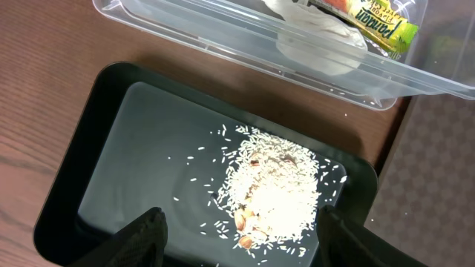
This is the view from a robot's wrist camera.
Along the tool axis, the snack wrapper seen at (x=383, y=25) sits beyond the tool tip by 19.4 centimetres.
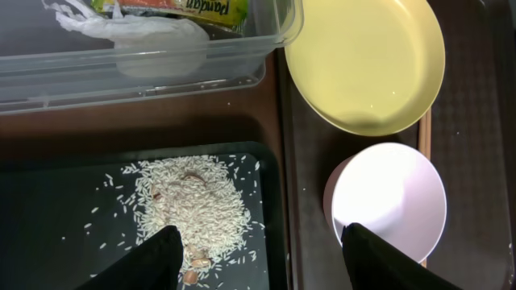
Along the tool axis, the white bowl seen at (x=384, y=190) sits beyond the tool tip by 16.4 centimetres.
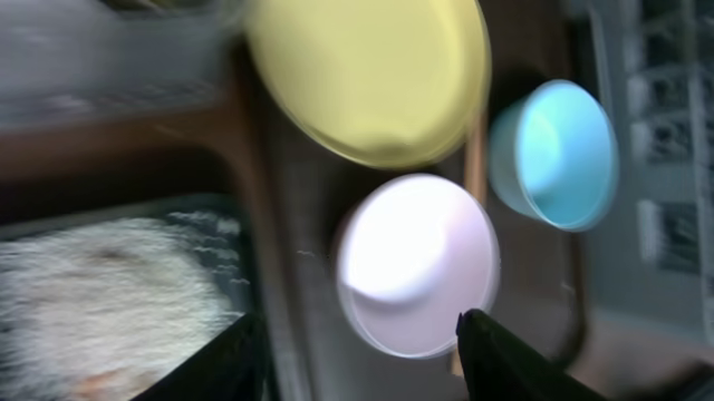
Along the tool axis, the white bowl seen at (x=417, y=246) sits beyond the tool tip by 17.1 centimetres.
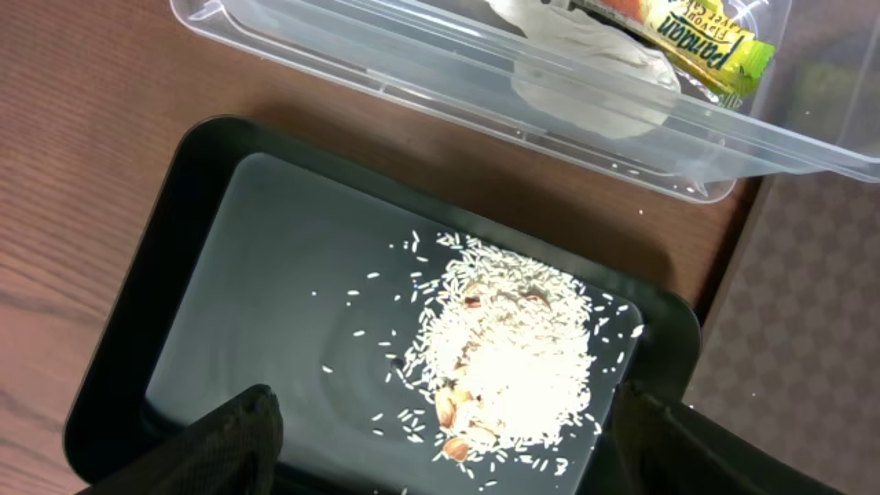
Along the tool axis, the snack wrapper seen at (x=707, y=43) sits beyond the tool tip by 19.5 centimetres.
